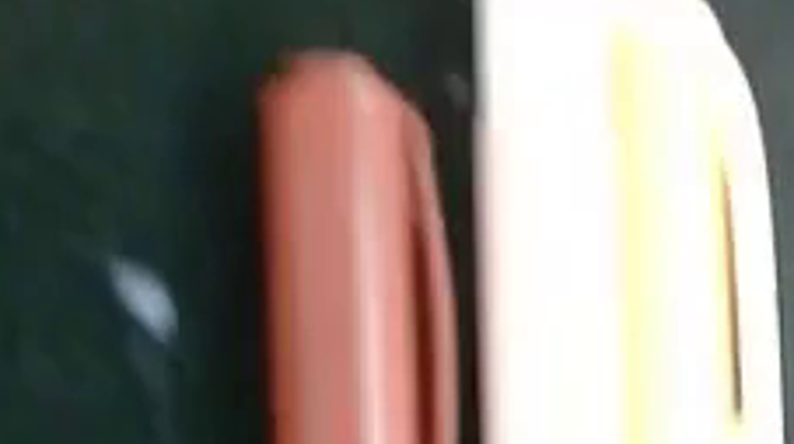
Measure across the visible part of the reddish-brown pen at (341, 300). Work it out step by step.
Physical size ≈ 1.7 cm
Edges: (262, 303), (455, 298)
Size in pixels = √((455 - 262)² + (303 - 298)²) = 193 px
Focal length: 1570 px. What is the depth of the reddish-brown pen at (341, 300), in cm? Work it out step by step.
Depth = focal length × physical size / size in pixels = 1570 × 1.7 / 193 = 13.8 cm
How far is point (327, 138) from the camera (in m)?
0.14
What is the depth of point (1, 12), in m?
0.14
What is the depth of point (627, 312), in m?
0.15
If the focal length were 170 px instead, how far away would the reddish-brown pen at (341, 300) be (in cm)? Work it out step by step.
Depth = focal length × physical size / size in pixels = 170 × 1.7 / 193 = 1.5 cm
